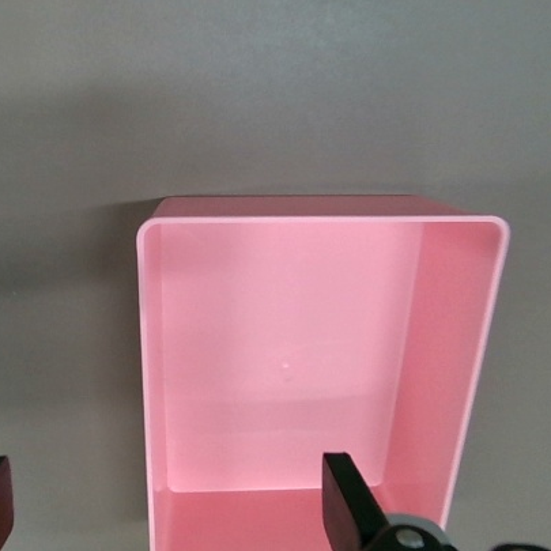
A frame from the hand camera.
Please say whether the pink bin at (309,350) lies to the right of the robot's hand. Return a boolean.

true

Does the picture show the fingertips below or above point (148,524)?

above

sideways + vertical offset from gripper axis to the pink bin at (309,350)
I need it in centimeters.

right 11.1 centimeters, down 4.7 centimeters

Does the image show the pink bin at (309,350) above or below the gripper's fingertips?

above

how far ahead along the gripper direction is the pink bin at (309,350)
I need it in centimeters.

30.7 centimeters

